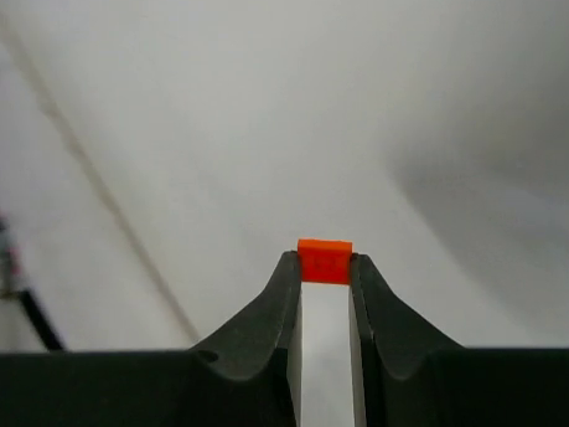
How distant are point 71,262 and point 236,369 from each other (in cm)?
62.5

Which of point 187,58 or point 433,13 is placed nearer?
point 433,13

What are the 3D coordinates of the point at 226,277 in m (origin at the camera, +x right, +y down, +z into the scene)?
(-0.038, 0.043, 0.337)

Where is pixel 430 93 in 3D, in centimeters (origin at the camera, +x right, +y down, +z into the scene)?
(5.0, -4.1, 16.1)

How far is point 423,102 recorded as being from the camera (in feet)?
0.541

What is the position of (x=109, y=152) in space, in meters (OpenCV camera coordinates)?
(-0.139, -0.050, 0.405)

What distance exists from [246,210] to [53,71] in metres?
0.256

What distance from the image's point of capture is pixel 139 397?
1.33 inches

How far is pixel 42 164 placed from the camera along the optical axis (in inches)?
21.96

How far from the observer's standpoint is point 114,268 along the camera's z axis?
509mm

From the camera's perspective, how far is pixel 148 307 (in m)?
0.477

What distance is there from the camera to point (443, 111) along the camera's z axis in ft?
0.527

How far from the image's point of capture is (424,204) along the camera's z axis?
0.182m

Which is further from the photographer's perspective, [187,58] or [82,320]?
[82,320]

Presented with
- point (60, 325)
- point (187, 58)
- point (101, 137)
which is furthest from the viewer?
point (60, 325)

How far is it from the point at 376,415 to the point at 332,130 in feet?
0.500

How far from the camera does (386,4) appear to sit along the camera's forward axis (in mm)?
160

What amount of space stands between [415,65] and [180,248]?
0.258m

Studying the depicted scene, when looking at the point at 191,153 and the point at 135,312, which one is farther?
the point at 135,312

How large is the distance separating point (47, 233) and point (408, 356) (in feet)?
2.242

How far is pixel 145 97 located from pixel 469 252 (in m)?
0.231

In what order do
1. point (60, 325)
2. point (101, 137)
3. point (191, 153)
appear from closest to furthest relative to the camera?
point (191, 153) → point (101, 137) → point (60, 325)

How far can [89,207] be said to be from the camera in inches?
19.39
